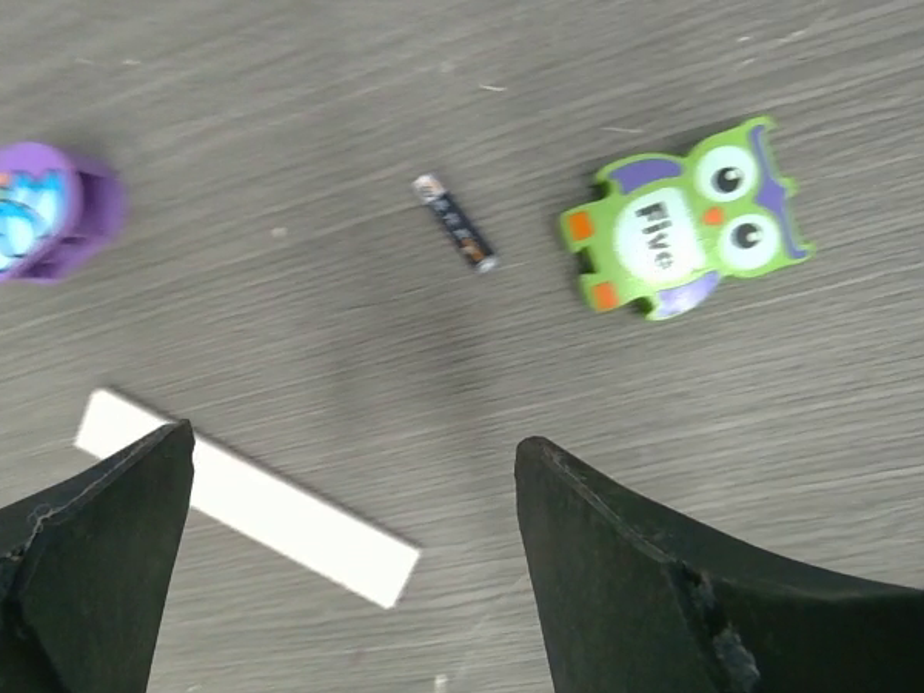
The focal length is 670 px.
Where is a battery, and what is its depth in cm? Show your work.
Pixel: (472, 245)
Edges: (421, 177), (489, 268)
Apparent size = sqrt((489 - 421)^2 + (268 - 177)^2) = 114 px
Physical size: about 4.2 cm
Depth = focal length * physical size / apparent size = 670 * 4.2 / 114 = 24.7 cm
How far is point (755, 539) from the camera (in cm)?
24.2
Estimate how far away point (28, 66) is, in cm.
27.4
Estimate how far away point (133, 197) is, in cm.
27.2
